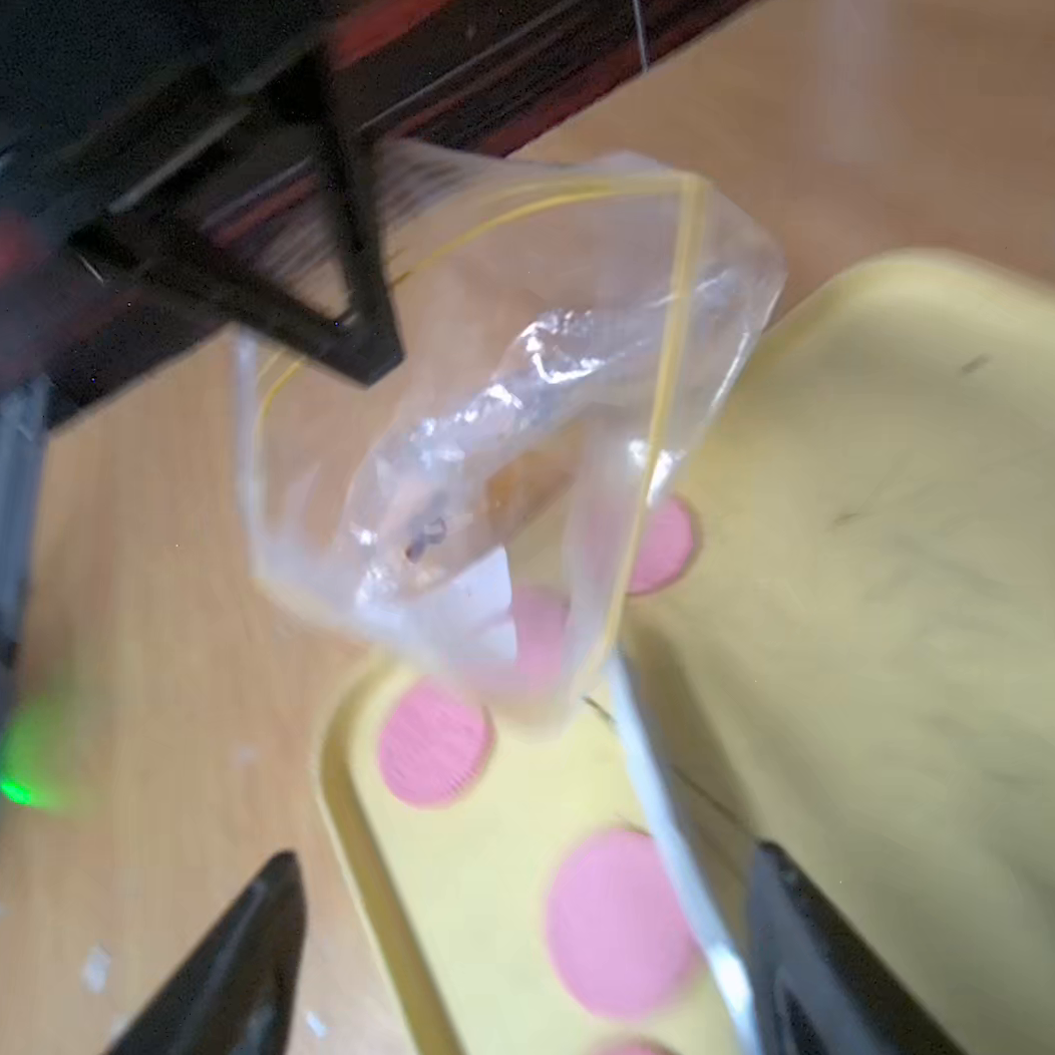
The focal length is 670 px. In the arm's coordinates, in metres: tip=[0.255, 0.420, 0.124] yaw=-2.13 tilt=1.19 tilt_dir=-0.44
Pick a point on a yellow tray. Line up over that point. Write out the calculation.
Yellow tray: at (940, 531)
Where the gripper would land: (633, 995)
Gap right in the picture ≈ 0.114 m
Gap up in the picture ≈ 0.115 m
Picture right, in the arm's axes = (cos(yaw), sin(yaw)) = (cos(-2.13), sin(-2.13)) = (-0.531, -0.848)
Picture up, in the arm's axes = (-sin(yaw), cos(yaw)) = (0.848, -0.531)
Move = gap right × picture right + gap up × picture up = 0.114 × (-0.531, -0.848) + 0.115 × (0.848, -0.531) = (0.037, -0.158) m
New position = tip + move = (0.255, 0.420) + (0.037, -0.158) = (0.292, 0.262) m
Distance to move = √(0.037² + (-0.158)²) = 0.162 m
Lined up to begin with (within 0.02 m)? 0.162 ≥ 0.02, so no
